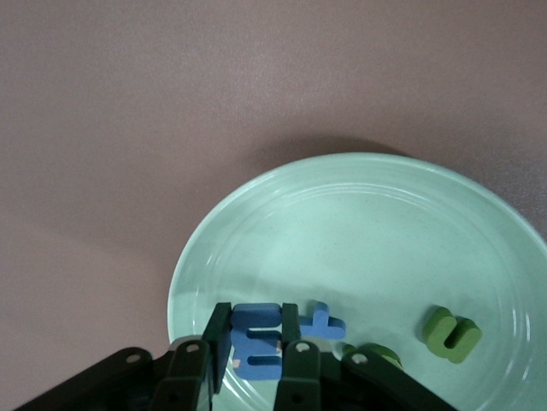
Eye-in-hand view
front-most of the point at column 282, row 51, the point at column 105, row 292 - The point at column 282, row 51.
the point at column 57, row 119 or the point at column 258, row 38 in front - The point at column 258, row 38.
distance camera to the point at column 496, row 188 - 16.0 cm.
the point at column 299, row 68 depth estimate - 16.2 cm.
